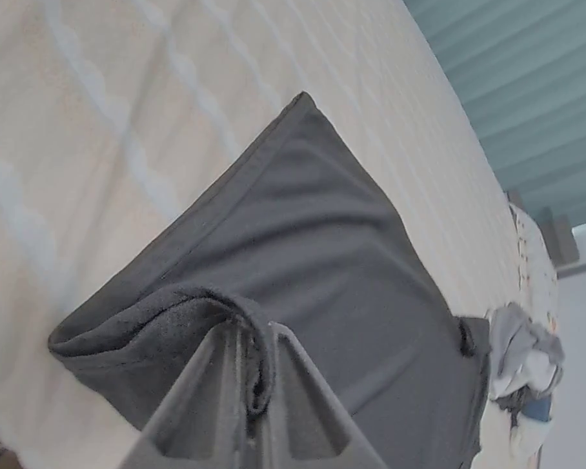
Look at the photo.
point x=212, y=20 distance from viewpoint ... 25 cm
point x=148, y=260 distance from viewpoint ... 17 cm
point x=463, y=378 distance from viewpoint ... 49 cm
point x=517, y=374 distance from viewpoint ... 59 cm
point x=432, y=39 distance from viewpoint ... 135 cm
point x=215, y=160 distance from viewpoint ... 23 cm
